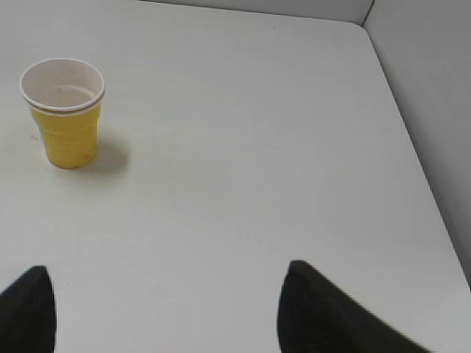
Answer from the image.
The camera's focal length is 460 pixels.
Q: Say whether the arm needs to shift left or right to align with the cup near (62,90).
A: For the cup near (62,90), it's left.
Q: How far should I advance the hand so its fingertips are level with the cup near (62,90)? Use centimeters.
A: Estimated 32.6 centimeters.
